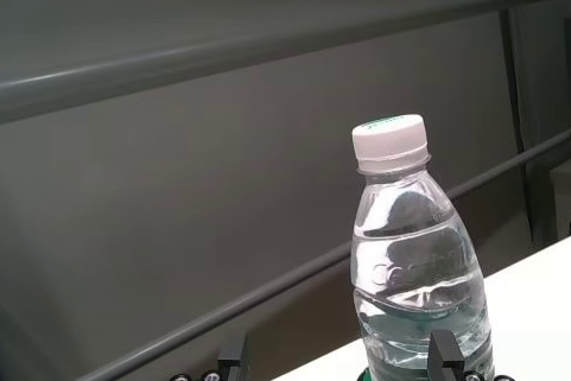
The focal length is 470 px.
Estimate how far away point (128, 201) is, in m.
0.750
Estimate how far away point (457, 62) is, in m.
1.120
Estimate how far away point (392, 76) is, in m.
1.014
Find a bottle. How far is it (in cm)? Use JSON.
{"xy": [417, 273], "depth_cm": 20.1}
